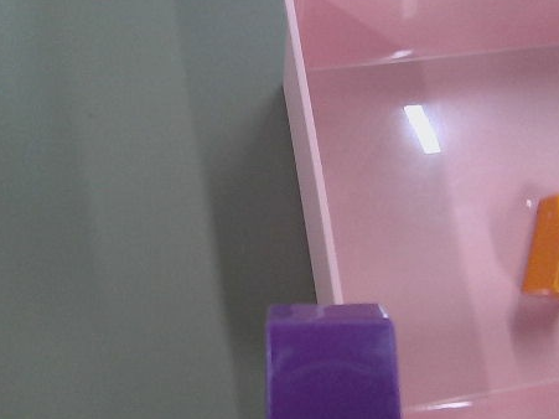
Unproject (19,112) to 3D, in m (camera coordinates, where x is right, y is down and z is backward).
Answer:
(-0.161, -0.060, -0.363)

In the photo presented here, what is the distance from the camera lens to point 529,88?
15.64 inches

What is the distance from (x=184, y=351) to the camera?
34.8cm

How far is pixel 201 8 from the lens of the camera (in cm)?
38.5

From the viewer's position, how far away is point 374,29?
0.359 meters

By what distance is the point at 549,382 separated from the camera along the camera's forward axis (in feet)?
1.193

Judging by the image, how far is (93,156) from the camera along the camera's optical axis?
1.189ft

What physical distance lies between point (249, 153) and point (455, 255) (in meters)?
0.149

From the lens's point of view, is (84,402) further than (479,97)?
No

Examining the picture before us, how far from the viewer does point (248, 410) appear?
0.345 metres

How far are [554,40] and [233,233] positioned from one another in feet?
0.849

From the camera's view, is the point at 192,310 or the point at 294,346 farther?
the point at 192,310

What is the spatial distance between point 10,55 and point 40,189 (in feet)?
0.288

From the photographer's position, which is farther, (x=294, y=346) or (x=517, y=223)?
(x=517, y=223)

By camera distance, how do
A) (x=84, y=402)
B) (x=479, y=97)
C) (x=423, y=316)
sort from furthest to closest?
(x=479, y=97) > (x=423, y=316) > (x=84, y=402)

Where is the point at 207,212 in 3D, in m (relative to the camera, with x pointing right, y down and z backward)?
(-0.045, 0.002, -0.363)

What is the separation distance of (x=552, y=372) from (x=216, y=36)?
0.308 m

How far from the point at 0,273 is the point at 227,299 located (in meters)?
0.135

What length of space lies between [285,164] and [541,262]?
0.574ft

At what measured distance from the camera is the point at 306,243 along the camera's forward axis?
14.41 inches

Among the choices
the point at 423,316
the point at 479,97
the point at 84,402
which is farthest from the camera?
the point at 479,97

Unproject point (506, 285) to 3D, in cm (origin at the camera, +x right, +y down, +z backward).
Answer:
(14.8, 5.0, -37.2)

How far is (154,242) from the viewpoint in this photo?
0.357 m
